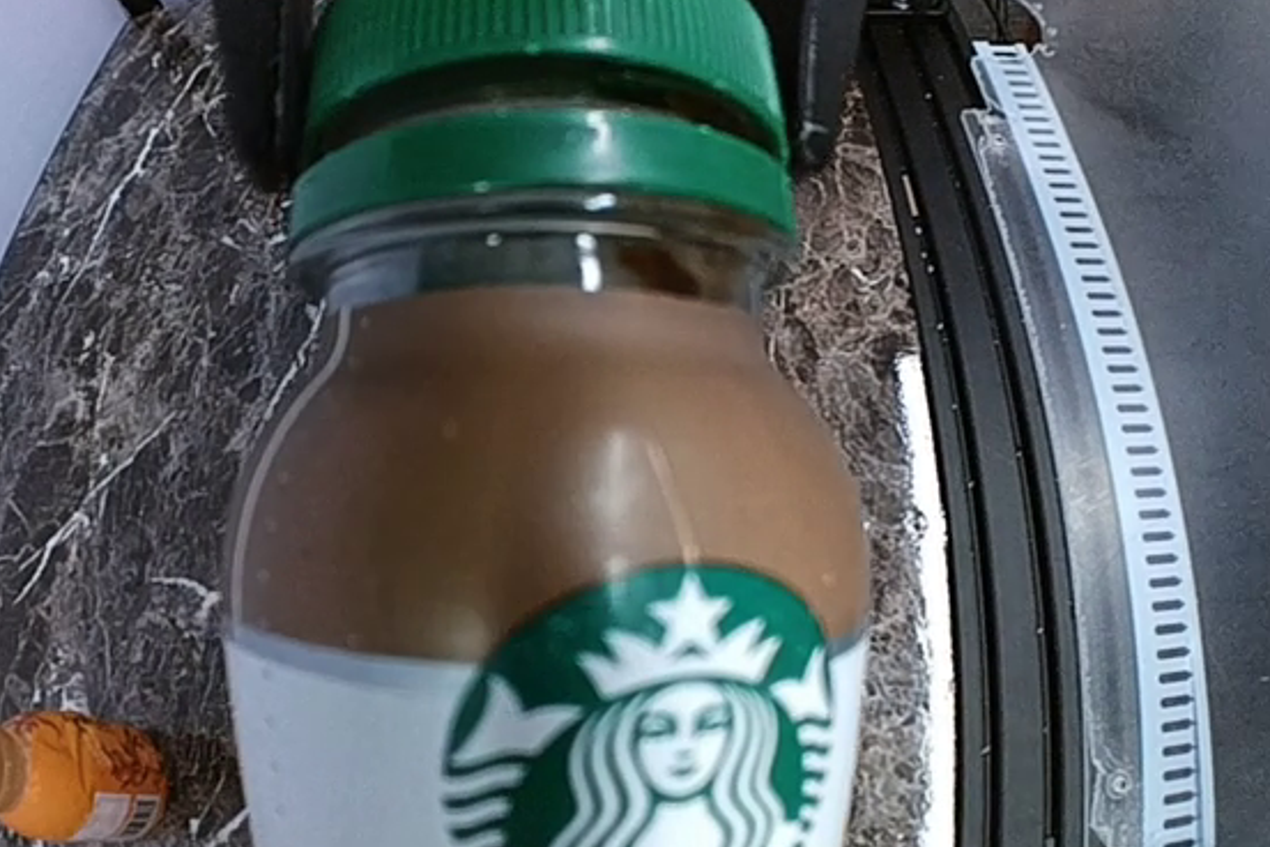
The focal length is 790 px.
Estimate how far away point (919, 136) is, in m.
0.396
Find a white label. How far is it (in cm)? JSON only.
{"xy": [590, 815], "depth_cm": 4.9}
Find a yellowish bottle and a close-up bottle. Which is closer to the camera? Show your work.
Yellowish bottle: at (65, 776), depth: about 29.3 cm
Close-up bottle: at (544, 650), depth: about 5.0 cm
Compare the depths: 5.0 < 29.3
Closer to the camera: close-up bottle
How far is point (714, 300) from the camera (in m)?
0.061
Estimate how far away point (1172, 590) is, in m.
0.272
